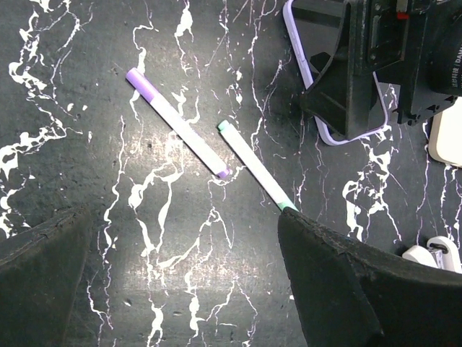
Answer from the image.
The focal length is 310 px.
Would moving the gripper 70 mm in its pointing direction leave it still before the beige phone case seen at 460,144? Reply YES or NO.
YES
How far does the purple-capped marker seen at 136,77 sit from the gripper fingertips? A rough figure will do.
Close to 158 mm.
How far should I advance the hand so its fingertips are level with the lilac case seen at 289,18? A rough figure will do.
Something like 226 mm.
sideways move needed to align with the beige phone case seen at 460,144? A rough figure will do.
Best guess: 311 mm to the right.
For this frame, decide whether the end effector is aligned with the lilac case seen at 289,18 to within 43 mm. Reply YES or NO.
NO
